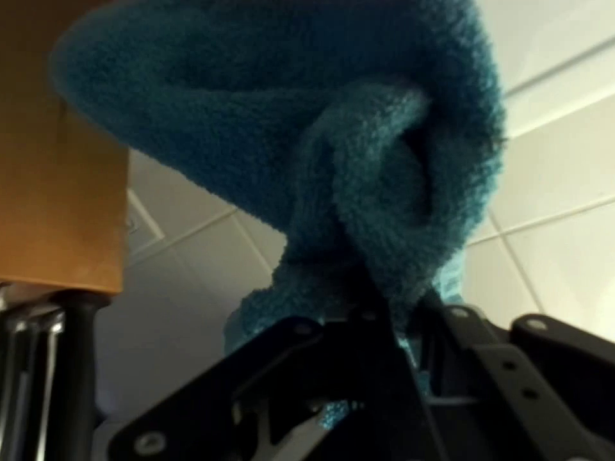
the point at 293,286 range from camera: 6 inches
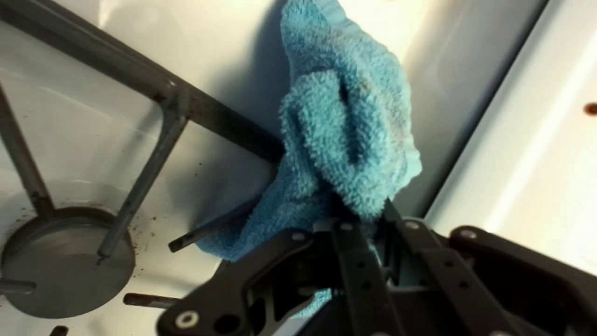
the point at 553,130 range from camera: 7 inches
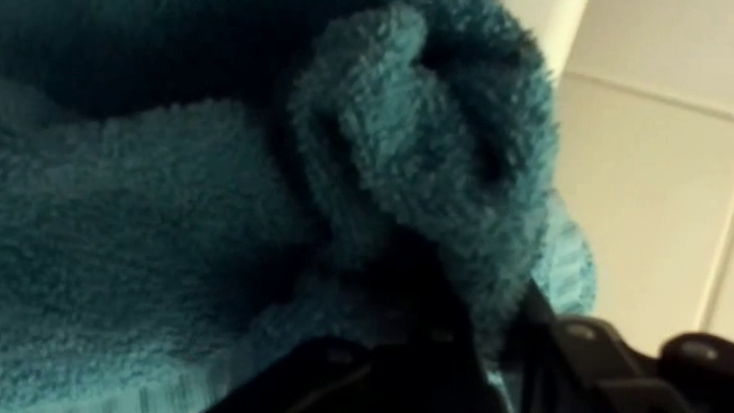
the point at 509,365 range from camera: 6 inches
